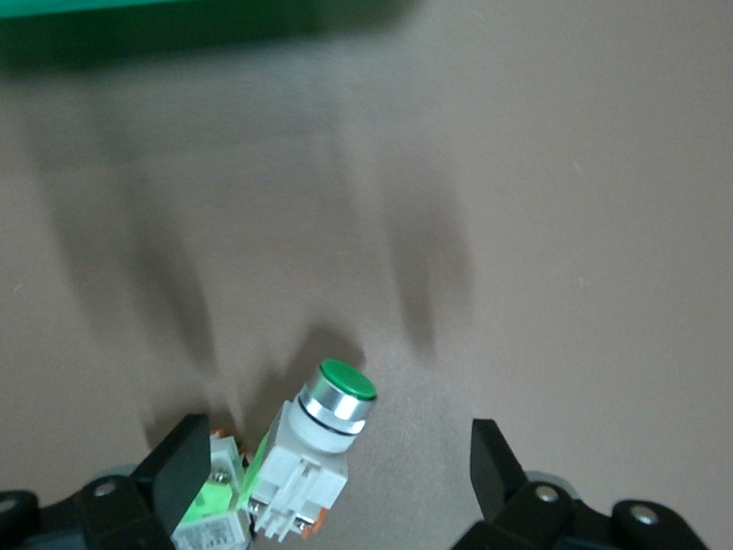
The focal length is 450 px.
1. need the TCP aimed at the green cap @ column 349, row 379, camera frame up or down? Tell me briefly.
Up, as the camera sees it.
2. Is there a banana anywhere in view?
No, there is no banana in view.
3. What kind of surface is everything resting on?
It is a plain, smooth greyish-beige surface with soft shadows across it.
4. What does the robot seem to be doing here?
It seems to be reaching with its open gripper near some small electrical-looking parts, perhaps to pick one up or after letting one go.
